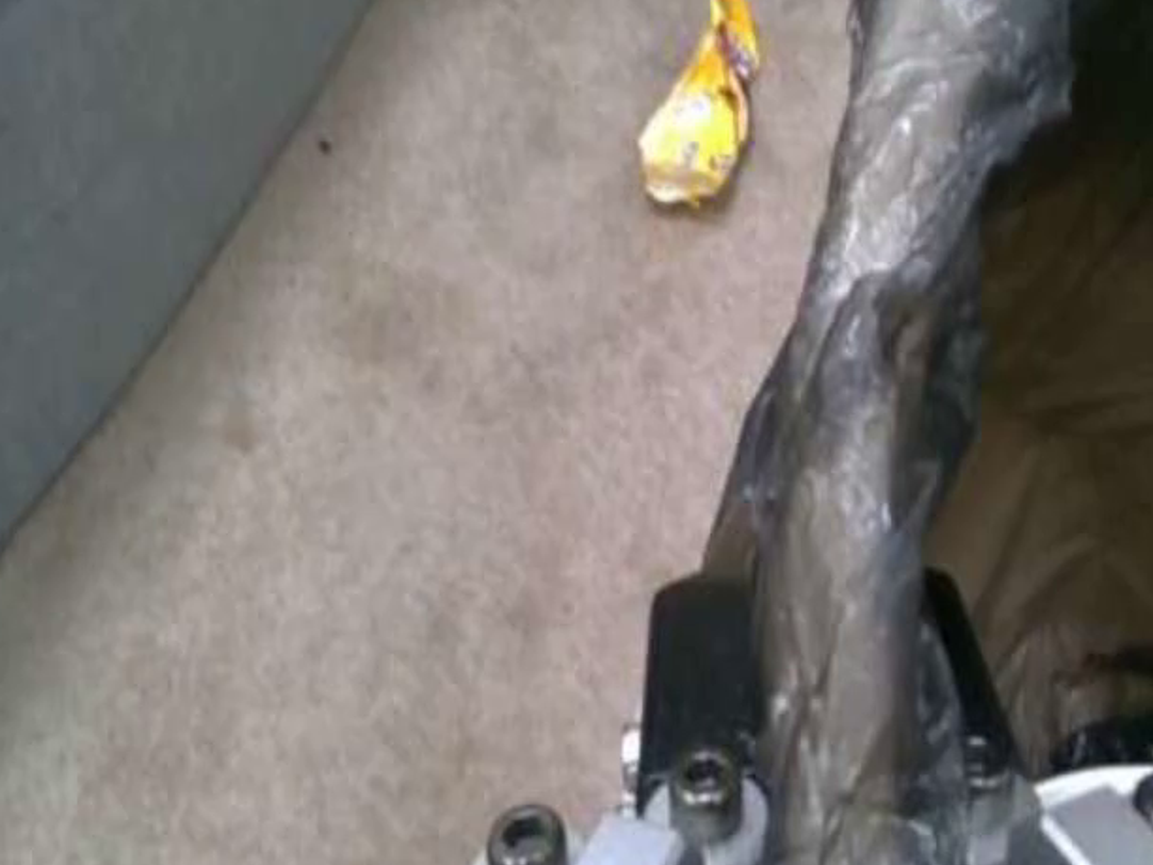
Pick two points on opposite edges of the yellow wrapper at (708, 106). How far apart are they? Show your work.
True size ≈ 16.0 cm
Edge pixels: (664, 202), (751, 16)
Apparent size = sqrt((751 - 664)^2 + (202 - 16)^2) = 205 px
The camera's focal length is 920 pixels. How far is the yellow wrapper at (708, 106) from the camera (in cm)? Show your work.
Distance from the camera = focal length * true size / apparent size = 920 * 16.0 / 205 = 71.8 cm
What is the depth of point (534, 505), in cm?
55.0
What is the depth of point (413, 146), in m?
0.704
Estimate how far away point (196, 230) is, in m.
0.614
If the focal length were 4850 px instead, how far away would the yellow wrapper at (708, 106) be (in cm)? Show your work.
Distance from the camera = focal length * true size / apparent size = 4850 * 16.0 / 205 = 378.5 cm
